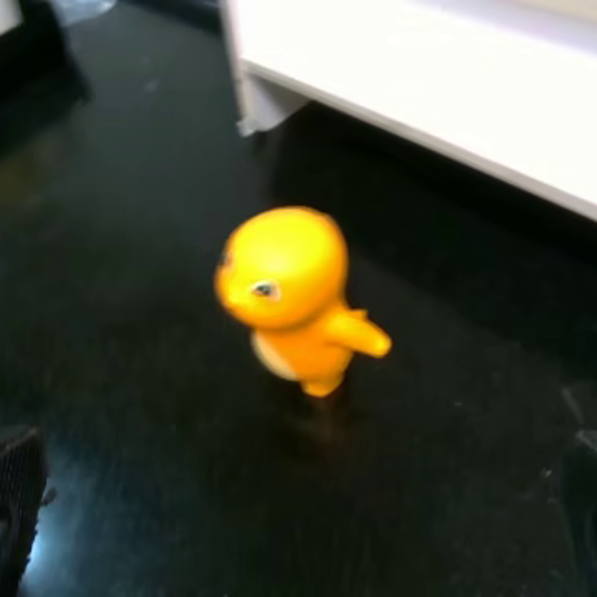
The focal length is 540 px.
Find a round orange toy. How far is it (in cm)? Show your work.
Position in the image: (284, 266)
Edge pixels: (253, 331), (345, 269)
Apparent span = √((345 - 253)² + (331 - 269)²) = 111 px
True span ≈ 5.8 cm
Distance from the camera = focal length × true span / apparent span = 540 × 5.8 / 111 = 28.2 cm
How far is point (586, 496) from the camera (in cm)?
8.9
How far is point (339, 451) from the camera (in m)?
0.338
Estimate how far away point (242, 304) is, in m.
0.266
